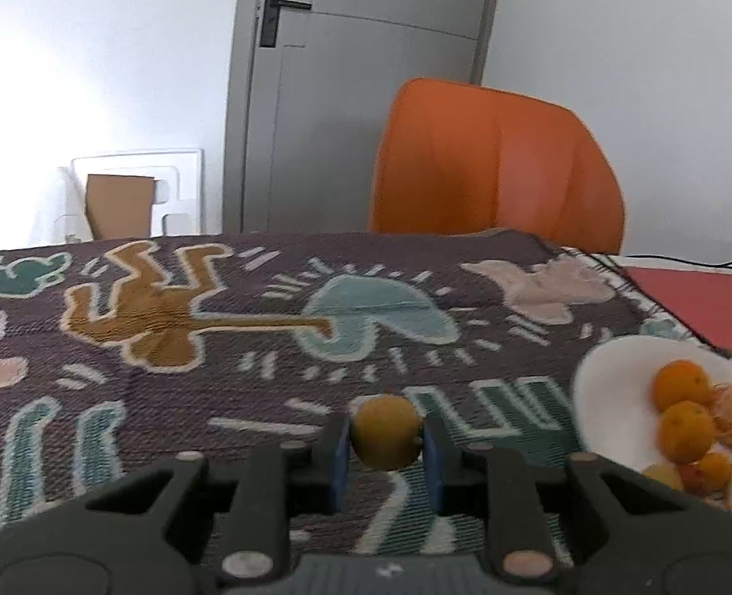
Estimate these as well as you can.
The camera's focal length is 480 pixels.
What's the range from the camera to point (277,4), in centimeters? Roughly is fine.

Around 129 centimeters.

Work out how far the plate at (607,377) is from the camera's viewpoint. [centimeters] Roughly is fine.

Around 26 centimeters.

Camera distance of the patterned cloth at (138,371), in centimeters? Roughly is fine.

Around 25 centimeters.

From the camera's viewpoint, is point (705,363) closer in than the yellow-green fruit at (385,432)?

No.

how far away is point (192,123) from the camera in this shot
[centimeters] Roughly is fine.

Around 142 centimeters.

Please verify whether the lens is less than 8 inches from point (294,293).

No.

